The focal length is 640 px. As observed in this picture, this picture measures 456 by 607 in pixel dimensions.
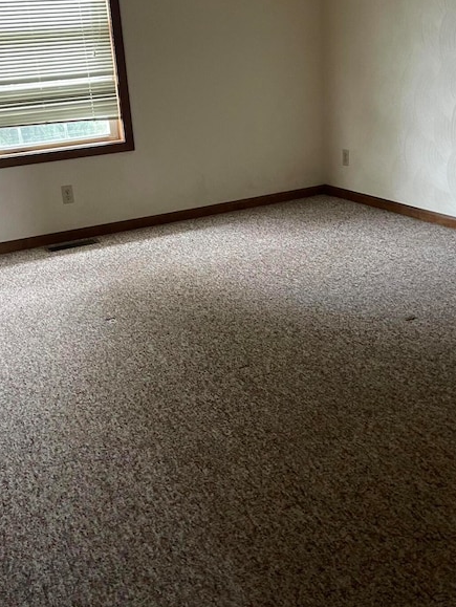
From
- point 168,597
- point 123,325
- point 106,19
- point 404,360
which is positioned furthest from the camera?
point 106,19

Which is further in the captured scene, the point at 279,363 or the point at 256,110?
the point at 256,110

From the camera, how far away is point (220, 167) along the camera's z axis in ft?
14.7

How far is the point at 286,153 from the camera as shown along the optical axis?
15.3 ft

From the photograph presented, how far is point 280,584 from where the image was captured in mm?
1397

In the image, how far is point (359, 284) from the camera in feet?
10.1

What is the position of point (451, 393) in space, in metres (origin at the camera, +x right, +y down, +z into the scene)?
(0.72, 0.29, 2.10)

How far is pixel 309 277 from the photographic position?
3.22 m

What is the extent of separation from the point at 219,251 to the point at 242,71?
1.42 meters

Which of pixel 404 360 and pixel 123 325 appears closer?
pixel 404 360

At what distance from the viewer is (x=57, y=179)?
4023 mm

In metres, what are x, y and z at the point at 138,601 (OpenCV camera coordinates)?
(-0.19, 0.64, 1.38)

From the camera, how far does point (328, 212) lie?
173 inches

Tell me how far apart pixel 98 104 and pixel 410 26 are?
1.95 m

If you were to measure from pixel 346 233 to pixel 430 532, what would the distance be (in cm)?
258

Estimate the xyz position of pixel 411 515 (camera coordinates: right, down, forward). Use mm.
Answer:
(444, 512, 1574)

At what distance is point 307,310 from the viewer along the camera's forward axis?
2817 mm

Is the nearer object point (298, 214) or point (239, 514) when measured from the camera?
point (239, 514)

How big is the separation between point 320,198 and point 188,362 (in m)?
2.68

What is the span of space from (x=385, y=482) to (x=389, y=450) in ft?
0.50

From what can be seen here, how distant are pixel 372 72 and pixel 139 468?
10.8 feet

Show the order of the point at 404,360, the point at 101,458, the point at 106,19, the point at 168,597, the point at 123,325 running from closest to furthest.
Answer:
the point at 168,597, the point at 101,458, the point at 404,360, the point at 123,325, the point at 106,19

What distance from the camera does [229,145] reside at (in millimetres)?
4455
